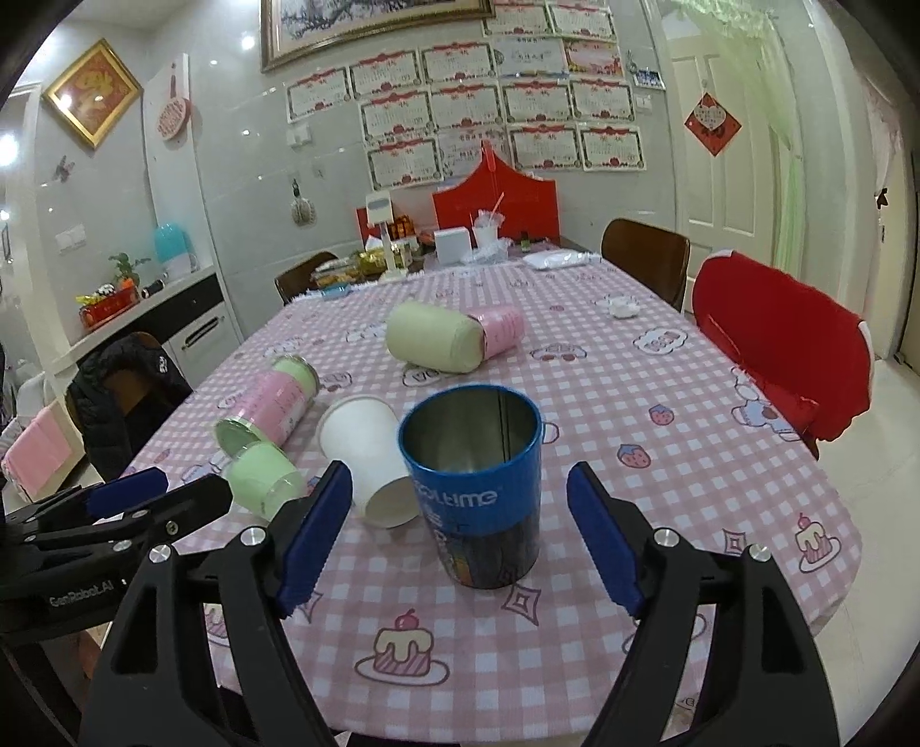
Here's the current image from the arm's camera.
If the pale green cup at (263,478) is to end up where the blue cup at (467,442) is now, must it go right or left in the camera view?
=> right
If the pale green cup at (263,478) should be pushed toward the blue cup at (467,442), do the fingers go on its right or left side in the camera image?
=> left
